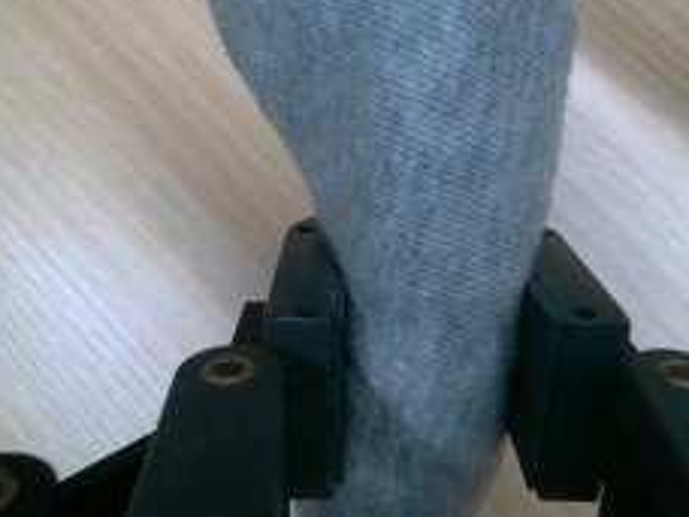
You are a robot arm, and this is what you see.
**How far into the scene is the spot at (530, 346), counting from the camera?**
8 cm

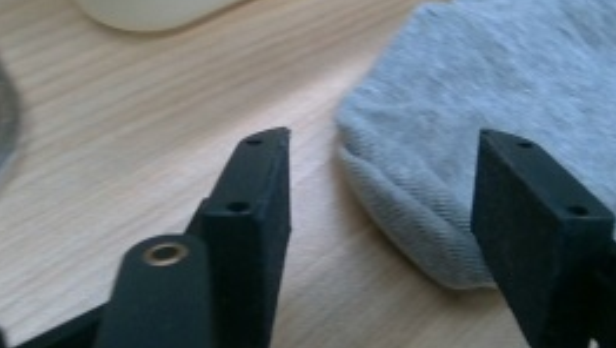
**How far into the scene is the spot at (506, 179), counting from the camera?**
8 cm

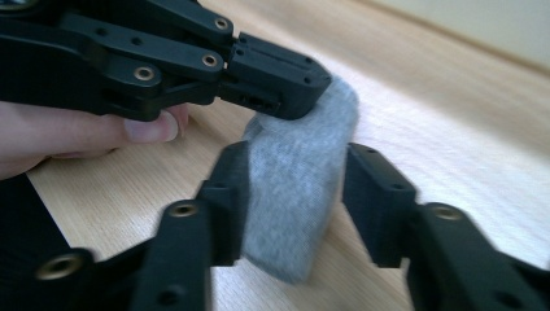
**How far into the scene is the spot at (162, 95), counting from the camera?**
9 cm

